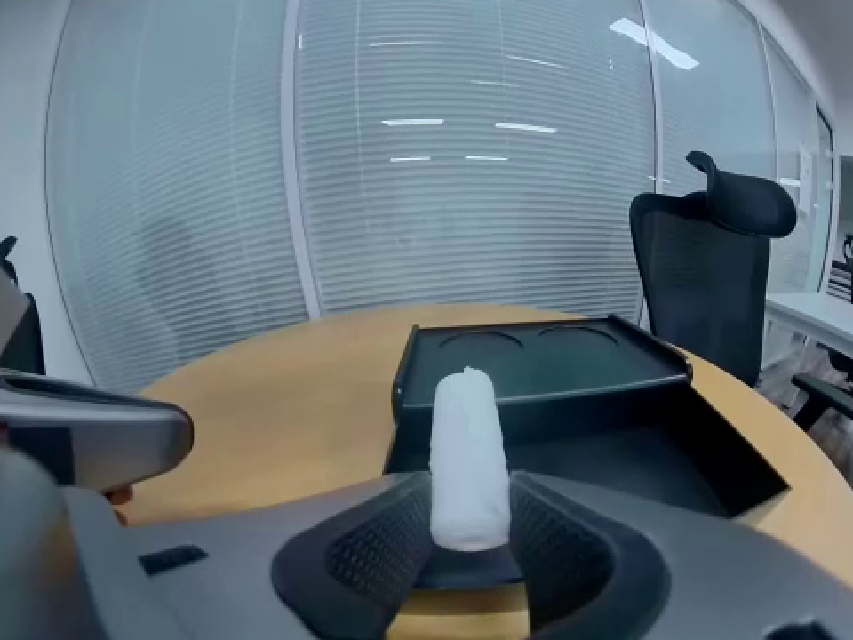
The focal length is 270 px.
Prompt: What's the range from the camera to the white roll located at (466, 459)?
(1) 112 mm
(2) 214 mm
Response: (1) 112 mm

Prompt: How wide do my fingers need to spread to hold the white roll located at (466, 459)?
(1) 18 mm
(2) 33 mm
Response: (2) 33 mm

